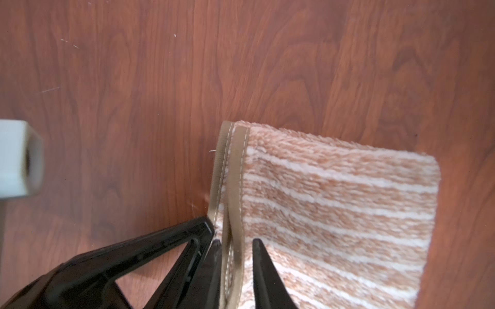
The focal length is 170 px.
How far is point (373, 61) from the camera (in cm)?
10.9
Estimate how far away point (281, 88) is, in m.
0.118
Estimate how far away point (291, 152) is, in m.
0.112
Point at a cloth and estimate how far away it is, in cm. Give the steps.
Location: (336, 202)
Edge pixels: (208, 211), (429, 242)
Size in pixels = sqrt((429 - 208)^2 + (242 - 211)^2) = 223 px
Physical size ≈ 14.4 cm
Depth = focal length * physical size / size in pixels = 170 * 14.4 / 223 = 11.0 cm
